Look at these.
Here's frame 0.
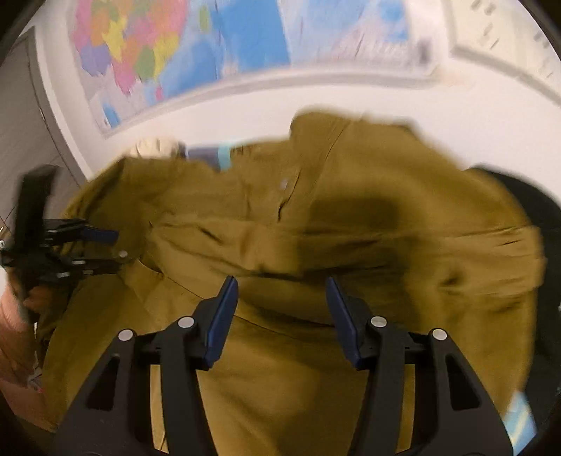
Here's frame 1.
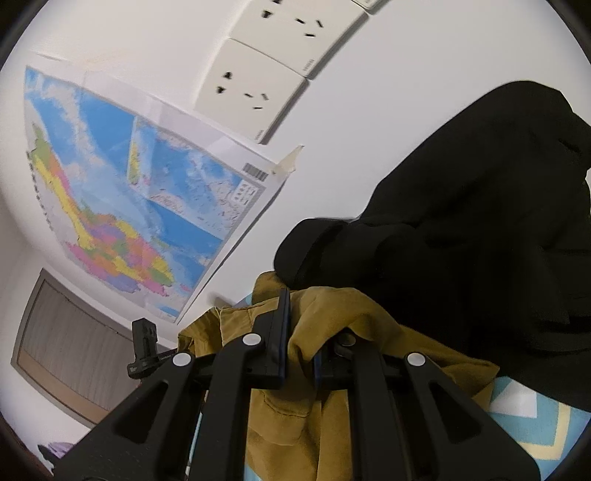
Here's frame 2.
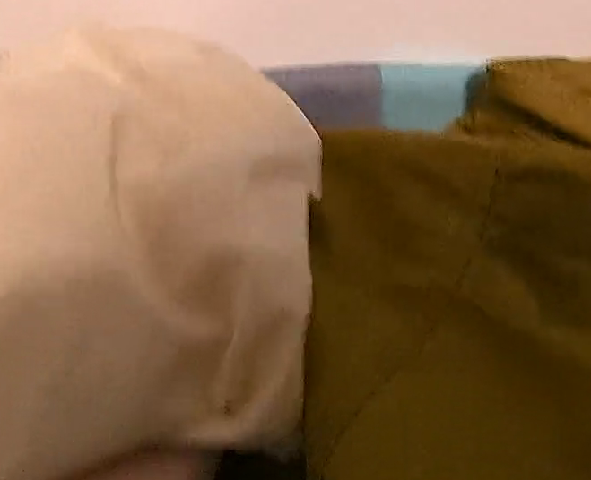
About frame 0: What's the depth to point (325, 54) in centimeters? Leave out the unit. 16.7
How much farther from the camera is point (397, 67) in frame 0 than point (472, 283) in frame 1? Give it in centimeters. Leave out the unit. 2.9
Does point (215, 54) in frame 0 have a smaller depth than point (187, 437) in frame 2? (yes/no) no
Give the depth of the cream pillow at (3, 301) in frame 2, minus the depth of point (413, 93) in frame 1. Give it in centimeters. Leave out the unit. -3.4
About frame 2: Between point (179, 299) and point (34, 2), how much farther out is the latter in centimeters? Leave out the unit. 14.8
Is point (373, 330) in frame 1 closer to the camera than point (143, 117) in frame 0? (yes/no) yes
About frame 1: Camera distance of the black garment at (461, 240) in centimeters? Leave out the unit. 12.5
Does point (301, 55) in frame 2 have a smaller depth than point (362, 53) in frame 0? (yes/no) no
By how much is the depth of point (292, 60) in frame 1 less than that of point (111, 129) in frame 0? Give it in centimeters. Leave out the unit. 32.0
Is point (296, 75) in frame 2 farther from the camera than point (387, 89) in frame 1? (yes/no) yes
